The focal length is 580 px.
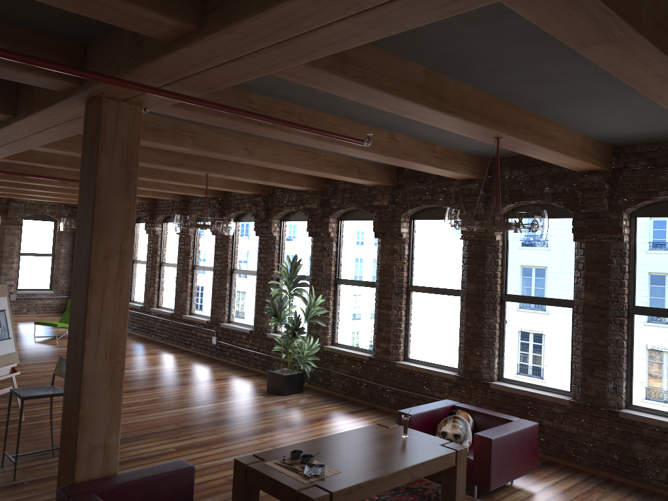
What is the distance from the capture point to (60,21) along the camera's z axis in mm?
3364

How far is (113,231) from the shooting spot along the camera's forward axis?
3.87 metres

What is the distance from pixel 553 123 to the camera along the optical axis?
511 centimetres

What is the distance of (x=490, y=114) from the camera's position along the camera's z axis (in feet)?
14.4

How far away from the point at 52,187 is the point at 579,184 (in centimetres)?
1022

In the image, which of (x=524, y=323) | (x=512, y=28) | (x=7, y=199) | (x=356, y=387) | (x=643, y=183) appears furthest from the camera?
(x=7, y=199)

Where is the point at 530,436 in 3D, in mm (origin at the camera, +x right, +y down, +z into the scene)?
(1852, 2011, 5459)

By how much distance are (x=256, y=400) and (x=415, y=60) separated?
5.93 metres

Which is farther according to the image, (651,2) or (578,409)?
(578,409)

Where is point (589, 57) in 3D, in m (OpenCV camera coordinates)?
(1.23, -0.80, 2.79)

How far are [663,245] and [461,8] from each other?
4.72 meters

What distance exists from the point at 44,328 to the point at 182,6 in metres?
13.4

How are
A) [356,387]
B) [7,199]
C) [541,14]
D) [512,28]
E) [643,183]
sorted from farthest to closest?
[7,199] > [356,387] > [643,183] > [512,28] > [541,14]

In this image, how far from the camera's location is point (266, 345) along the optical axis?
10.1 m

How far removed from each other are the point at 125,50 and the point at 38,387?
12.3 feet

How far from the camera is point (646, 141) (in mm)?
5740

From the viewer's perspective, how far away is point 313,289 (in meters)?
8.75

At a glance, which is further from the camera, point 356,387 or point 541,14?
point 356,387

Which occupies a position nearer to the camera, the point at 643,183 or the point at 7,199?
the point at 643,183

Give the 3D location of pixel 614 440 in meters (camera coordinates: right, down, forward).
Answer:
(2.84, 2.20, 5.85)

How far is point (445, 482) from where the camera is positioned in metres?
4.85

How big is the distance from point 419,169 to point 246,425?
12.1 feet

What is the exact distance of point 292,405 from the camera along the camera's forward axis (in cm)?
803
